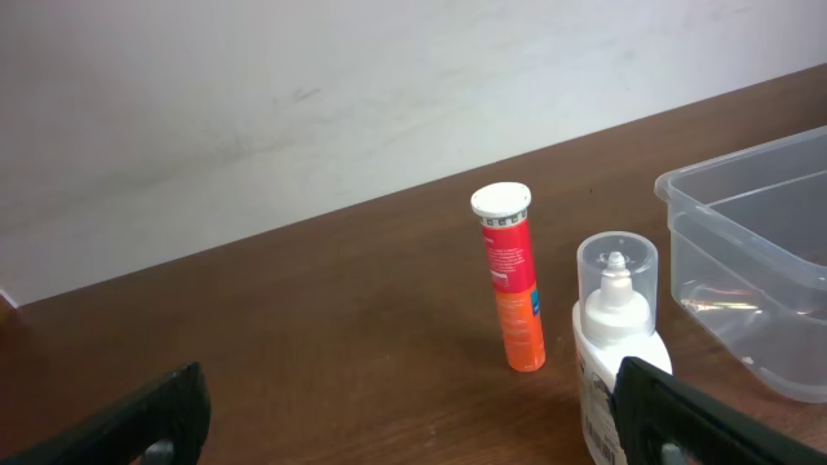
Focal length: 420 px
[INFO] the tube at (508, 275) sideways distance from gripper (inches; use signs: + is left): -2.2
[INFO] the tube at (508, 275) forward offset from the gripper tips along the tool axis (inches): 5.8
